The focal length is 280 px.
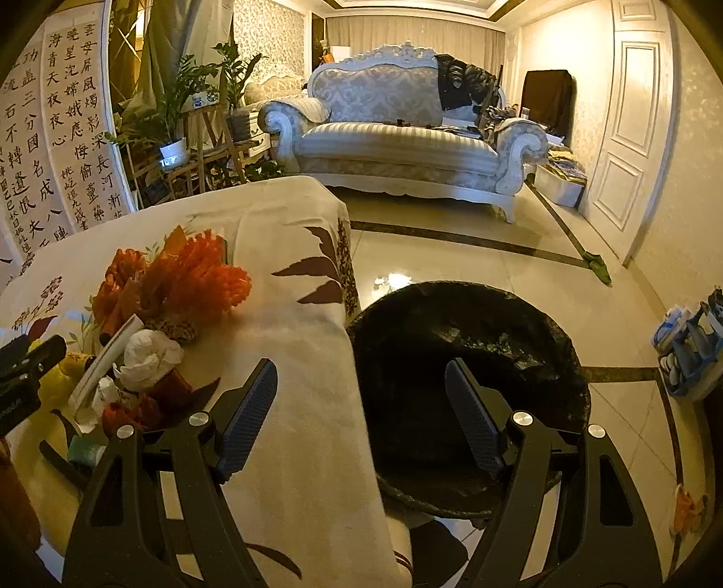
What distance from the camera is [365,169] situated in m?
1.662

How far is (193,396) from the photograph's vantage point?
14.5cm

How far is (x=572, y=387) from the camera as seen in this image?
22.6 cm

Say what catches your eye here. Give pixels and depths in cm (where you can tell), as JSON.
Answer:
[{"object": "blue rack", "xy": [691, 348]}, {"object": "black bag", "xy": [519, 377], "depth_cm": 26.5}]

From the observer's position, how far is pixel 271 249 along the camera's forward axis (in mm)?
259

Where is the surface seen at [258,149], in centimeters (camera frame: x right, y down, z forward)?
(-106.4, -147.3, 245.6)

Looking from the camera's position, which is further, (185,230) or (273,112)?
(273,112)

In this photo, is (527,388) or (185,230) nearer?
(527,388)

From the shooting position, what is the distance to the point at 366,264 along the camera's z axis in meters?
1.341

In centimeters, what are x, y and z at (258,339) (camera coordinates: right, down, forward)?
(-7.2, 3.2, 18.1)

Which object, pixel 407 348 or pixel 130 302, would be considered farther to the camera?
pixel 407 348

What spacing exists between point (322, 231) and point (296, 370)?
6.53 inches

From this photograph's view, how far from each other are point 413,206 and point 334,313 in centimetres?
173.9

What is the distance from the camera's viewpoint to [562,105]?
1920mm

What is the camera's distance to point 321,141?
61.65 inches

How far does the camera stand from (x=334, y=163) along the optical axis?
166.0 cm

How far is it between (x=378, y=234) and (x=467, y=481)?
1403 mm

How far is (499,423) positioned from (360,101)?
2383 mm
